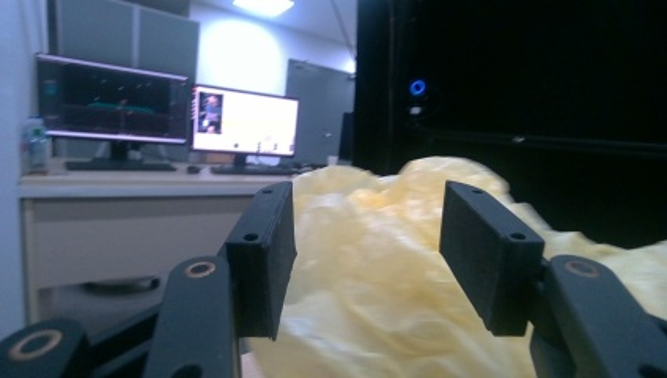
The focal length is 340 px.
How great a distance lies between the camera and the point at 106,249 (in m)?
1.350

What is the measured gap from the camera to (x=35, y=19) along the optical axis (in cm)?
149.9

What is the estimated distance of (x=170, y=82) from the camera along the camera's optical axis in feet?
5.541

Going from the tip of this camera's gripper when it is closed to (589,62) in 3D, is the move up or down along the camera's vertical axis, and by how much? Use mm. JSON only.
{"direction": "up", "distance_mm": 391}

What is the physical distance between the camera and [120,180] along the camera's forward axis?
1347 millimetres

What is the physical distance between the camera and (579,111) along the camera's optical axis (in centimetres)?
105.6

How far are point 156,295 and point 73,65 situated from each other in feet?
3.946

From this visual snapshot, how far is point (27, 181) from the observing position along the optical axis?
1171mm

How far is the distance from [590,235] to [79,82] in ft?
6.800

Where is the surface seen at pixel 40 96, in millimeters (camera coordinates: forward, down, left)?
(1449, -392, 1257)

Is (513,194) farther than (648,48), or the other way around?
(513,194)

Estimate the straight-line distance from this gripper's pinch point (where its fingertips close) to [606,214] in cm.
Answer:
119.1

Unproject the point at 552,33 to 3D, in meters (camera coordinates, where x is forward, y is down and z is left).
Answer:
(1.111, -0.508, -0.723)

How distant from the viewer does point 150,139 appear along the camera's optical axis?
1.686 m

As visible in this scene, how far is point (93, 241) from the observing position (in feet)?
4.332

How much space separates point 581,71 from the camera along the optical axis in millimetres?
1046

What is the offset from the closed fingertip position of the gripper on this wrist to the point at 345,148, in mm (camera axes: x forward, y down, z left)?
(2376, -294, -78)

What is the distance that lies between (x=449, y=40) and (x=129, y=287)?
2082mm

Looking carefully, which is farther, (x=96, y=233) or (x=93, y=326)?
(x=93, y=326)

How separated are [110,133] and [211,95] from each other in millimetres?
505

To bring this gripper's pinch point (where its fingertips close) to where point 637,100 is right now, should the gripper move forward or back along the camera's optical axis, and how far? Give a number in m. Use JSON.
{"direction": "forward", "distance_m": 0.818}

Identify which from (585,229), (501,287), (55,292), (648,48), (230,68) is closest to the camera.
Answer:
(501,287)

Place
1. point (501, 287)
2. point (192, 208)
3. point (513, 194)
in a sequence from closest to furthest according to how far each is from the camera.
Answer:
point (501, 287) → point (513, 194) → point (192, 208)

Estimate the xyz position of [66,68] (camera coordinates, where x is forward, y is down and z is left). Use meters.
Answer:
(1.479, -0.524, 1.166)

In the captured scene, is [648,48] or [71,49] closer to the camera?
[648,48]

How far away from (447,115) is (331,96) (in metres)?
3.637

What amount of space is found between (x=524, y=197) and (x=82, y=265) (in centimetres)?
168.2
